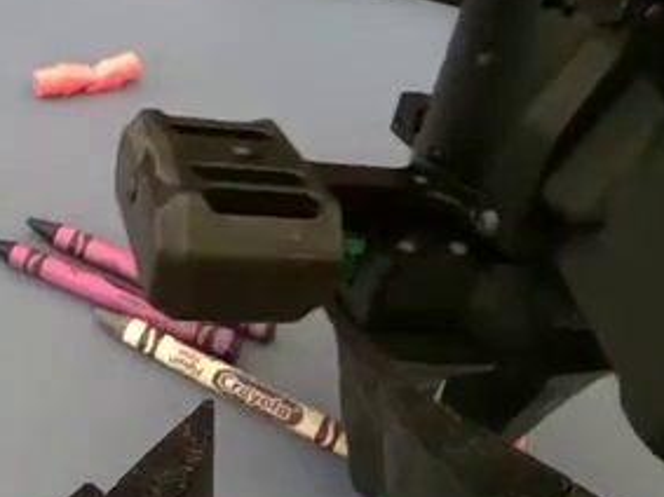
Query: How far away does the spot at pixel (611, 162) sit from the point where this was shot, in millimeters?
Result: 138 millimeters.
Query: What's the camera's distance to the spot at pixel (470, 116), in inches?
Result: 6.2 inches.
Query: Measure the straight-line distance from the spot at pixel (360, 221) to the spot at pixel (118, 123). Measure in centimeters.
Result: 17.4 centimeters.
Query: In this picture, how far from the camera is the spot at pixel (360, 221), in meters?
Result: 0.160 meters.
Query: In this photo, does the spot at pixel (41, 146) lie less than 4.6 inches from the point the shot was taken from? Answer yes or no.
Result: No.
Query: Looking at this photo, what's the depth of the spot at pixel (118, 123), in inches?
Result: 11.8 inches.
